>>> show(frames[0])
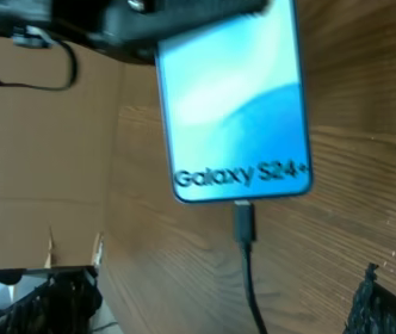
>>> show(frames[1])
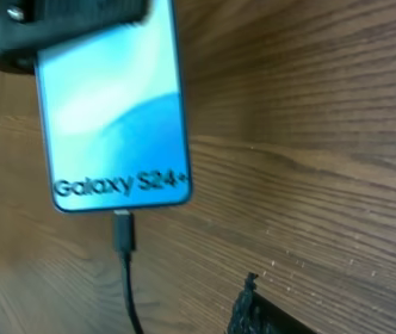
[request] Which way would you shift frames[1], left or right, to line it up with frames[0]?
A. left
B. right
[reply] B
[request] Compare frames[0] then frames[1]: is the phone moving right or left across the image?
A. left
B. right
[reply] A
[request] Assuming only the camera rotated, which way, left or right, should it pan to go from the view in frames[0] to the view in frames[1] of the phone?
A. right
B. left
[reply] A
